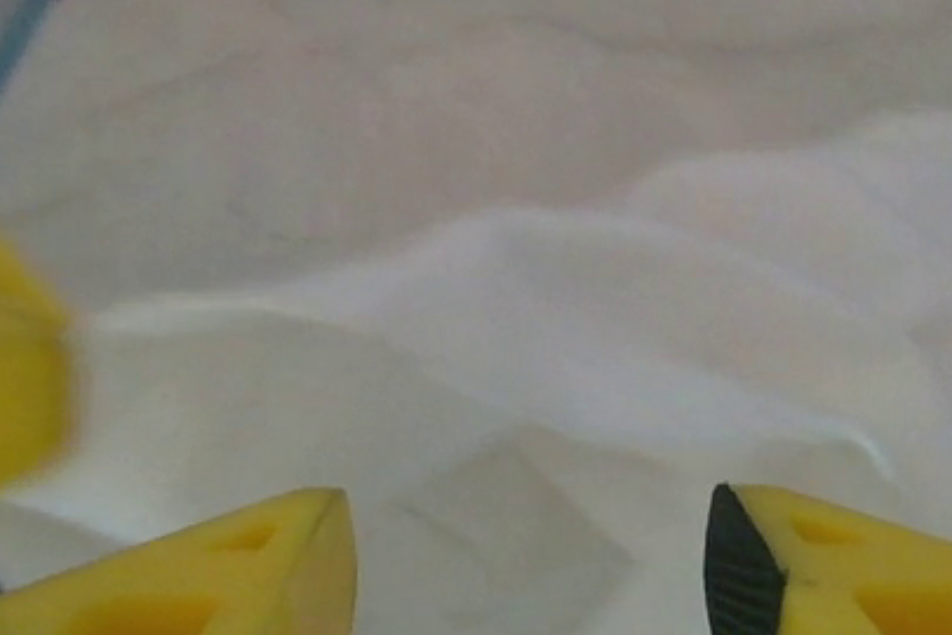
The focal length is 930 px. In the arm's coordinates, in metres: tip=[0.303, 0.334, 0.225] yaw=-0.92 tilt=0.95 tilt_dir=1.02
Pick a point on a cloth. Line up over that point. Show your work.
Cloth: pixel (932, 323)
Spot straight below the gripper: (855, 557)
Gap right in the picture ≈ 0.032 m
Gap up in the picture ≈ 0.061 m
Picture right, in the arm's axes = (cos(yaw), sin(yaw)) = (cos(-0.92), sin(-0.92)) = (0.606, -0.796)
Picture up, in the arm's axes = (-sin(yaw), cos(yaw)) = (0.796, 0.606)
Move = gap right × picture right + gap up × picture up = 0.032 × (0.606, -0.796) + 0.061 × (0.796, 0.606) = (0.068, 0.011) m
Target = tip + move = (0.303, 0.334) + (0.068, 0.011) = (0.371, 0.345) m
Length of the move = √(0.068² + 0.011²) = 0.069 m
Lined up before the move (within 0.02 m)? 0.069 ≥ 0.02, so no
